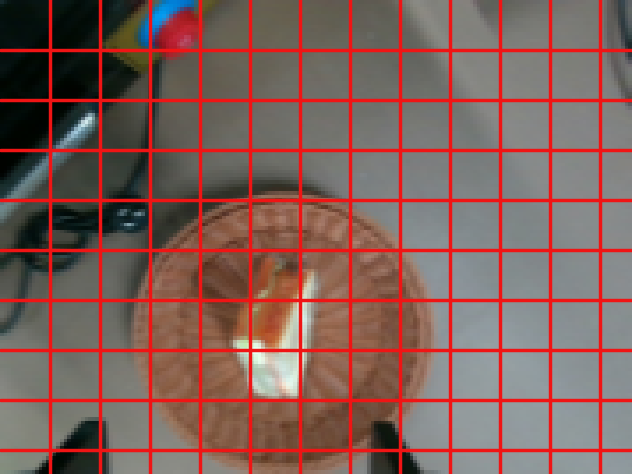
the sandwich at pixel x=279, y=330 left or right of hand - right
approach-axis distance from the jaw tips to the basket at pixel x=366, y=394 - 30.5 centimetres
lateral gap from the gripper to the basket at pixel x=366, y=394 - right by 11.1 centimetres
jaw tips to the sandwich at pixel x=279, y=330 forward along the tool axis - 19.7 centimetres
